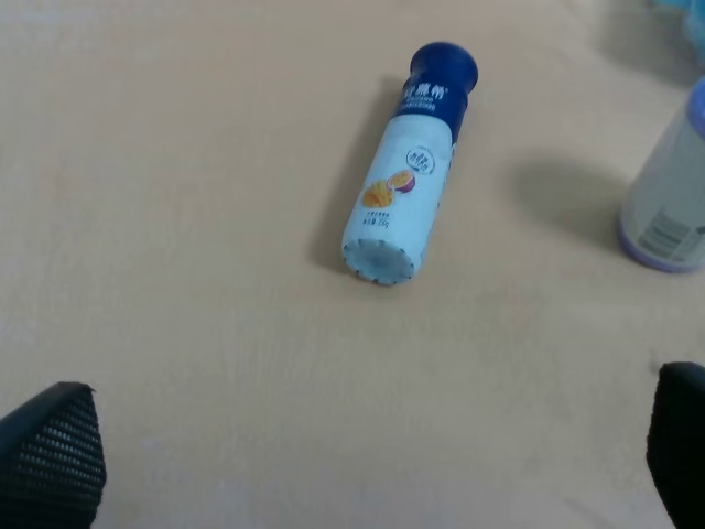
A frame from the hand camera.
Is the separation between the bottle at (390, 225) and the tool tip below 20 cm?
no

